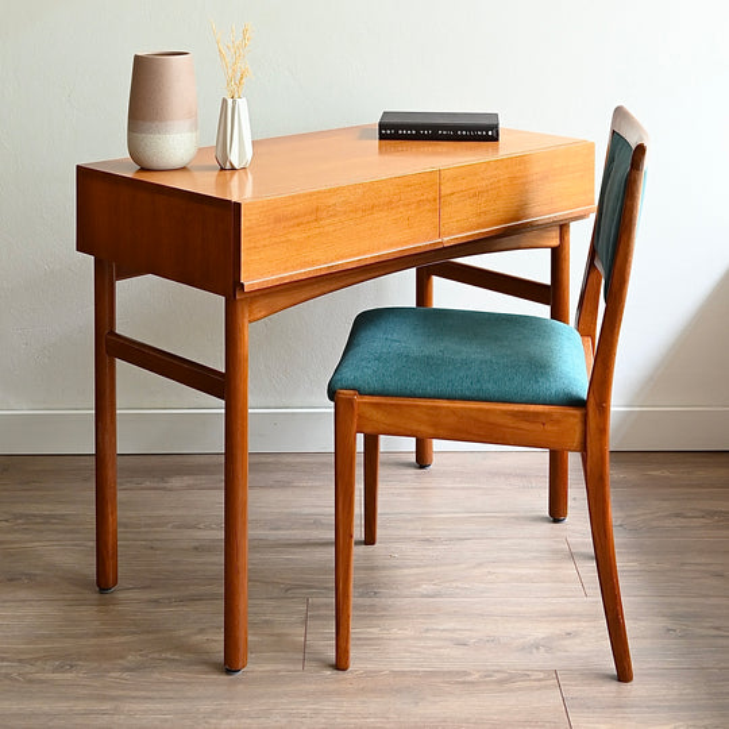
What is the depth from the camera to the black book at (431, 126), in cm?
233.8
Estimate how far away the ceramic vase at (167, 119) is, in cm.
198.4
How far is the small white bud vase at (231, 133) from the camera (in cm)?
202.9
